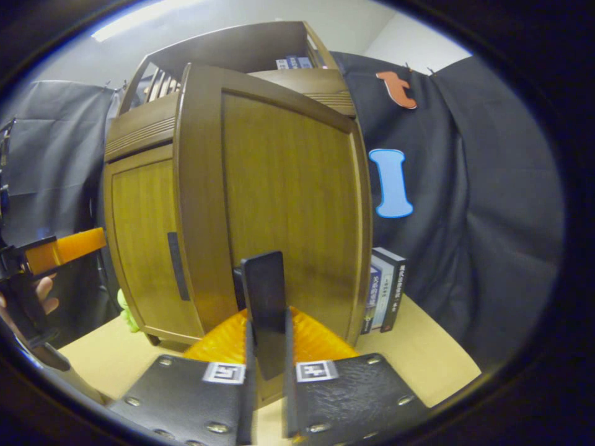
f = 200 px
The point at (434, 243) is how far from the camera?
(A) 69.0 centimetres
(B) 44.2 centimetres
(A) 69.0 centimetres
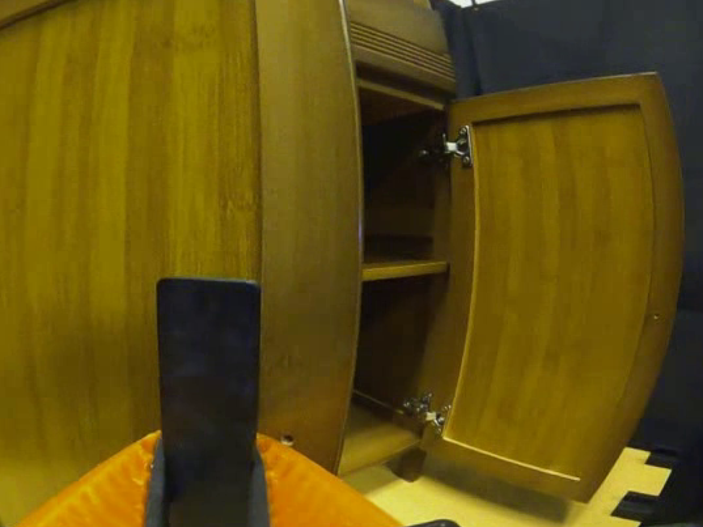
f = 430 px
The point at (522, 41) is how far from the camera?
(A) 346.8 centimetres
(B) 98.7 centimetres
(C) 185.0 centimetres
(B) 98.7 centimetres
